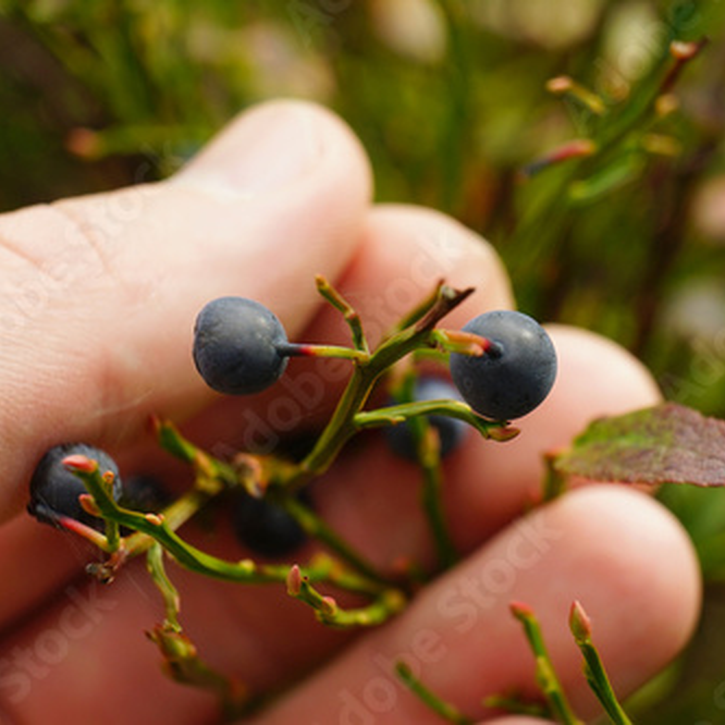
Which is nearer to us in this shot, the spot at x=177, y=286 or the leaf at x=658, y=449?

The leaf at x=658, y=449 is nearer the lens.

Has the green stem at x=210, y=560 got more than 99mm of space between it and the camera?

yes

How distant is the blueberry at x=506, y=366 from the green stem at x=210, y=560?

About 3.1cm.

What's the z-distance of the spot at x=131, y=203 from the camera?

Approximately 14.9cm.

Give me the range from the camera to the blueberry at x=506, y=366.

11.1cm.

